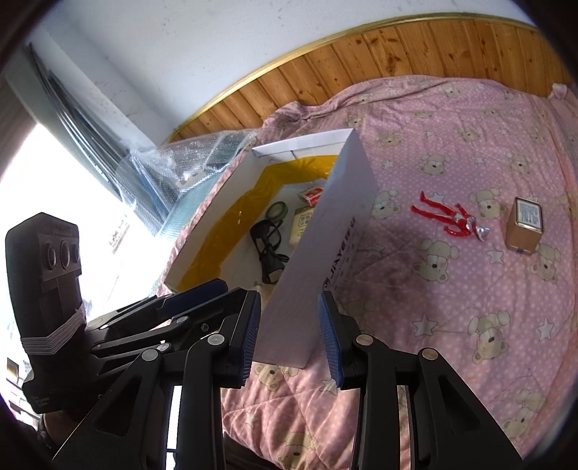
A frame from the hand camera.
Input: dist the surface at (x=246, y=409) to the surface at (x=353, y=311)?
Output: 208mm
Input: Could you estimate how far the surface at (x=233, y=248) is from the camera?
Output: 418mm
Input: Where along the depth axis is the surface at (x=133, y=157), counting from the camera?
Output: 866mm
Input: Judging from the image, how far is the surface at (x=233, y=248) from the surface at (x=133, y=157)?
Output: 910mm
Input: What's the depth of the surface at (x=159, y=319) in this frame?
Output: 147mm
